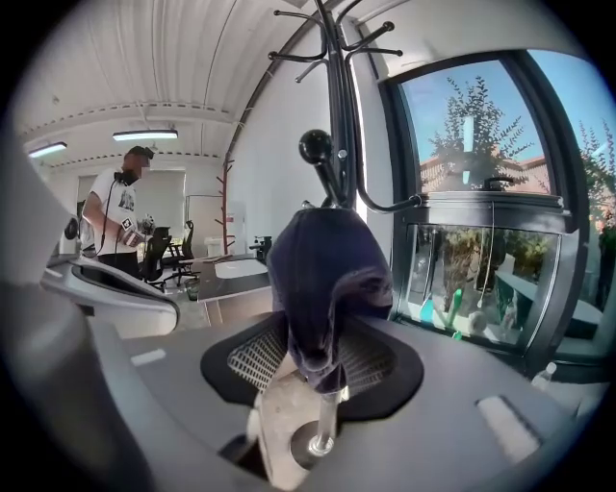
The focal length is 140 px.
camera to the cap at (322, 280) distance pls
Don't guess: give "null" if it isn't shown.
10.2 centimetres

